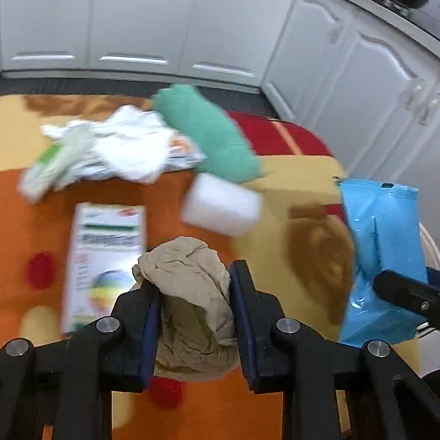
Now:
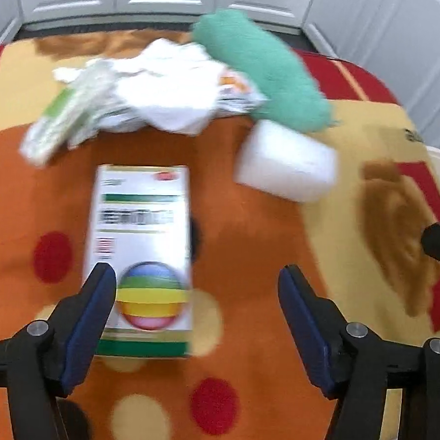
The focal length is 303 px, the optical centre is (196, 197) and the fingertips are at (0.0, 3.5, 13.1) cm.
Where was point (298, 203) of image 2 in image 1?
[229, 237]
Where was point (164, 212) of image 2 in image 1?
[128, 237]
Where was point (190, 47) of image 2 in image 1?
[150, 114]
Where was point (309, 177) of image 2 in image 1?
[239, 217]
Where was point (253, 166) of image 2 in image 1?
[194, 208]
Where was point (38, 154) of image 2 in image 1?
[32, 193]
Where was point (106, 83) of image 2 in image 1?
[85, 142]
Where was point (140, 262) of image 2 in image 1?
[108, 271]
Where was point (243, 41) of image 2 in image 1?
[190, 111]
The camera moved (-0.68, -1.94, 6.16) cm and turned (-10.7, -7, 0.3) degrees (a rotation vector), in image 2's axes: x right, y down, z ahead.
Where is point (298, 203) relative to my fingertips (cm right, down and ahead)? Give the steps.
In image 1: (229, 237)
Lens distortion: too large to triangulate
Depth ≈ 20.5 cm
Right of the camera ≈ 7.2 cm
Down from the camera ≈ 0.4 cm
Offset = (right, down, depth) − fingertips = (7.2, 0.4, 20.5) − (0.0, 3.5, 13.1) = (7.2, -3.1, 7.4) cm
Between the fingers? no
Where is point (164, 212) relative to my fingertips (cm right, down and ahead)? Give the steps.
In image 1: (128, 237)
Lens distortion: small
With the camera's turn undone = (128, 237) rotated by (10.7, 7, -0.3) degrees = (167, 180)
Shift in y = 180 − 212 = -32 px
Pixels from centre = 180 − 197 = -17 px
Depth = (focal length × move down − pixels from centre × move ahead) / shift = (303 × (-1.94) − (-17) × 6.16) / (-32) = (-587.82 − (-104.72)) / (-32) = -483.1 / (-32) = 15.1 cm
Right of the camera = (x − centre x) × depth / focal length = (164 − 196) × 15.1 / 303 = -1.6 cm
Down from the camera = (y − centre y) × depth / focal length = (212 − 197) × 15.1 / 303 = 0.7 cm
Offset = (right, down, depth) − fingertips = (-1.6, 0.7, 15.1) − (0.0, 3.5, 13.1) = (-1.6, -2.8, 2.0) cm
Between the fingers? no
